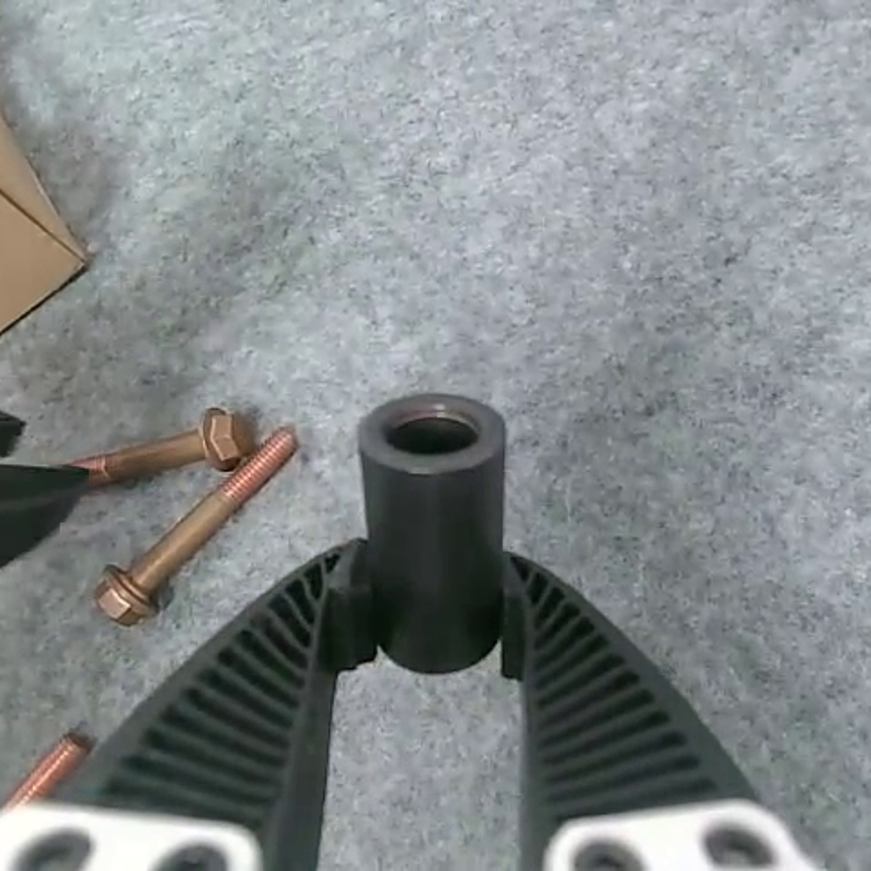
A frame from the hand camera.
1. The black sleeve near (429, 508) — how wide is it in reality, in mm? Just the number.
19
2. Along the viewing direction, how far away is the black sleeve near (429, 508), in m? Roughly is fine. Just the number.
0.11
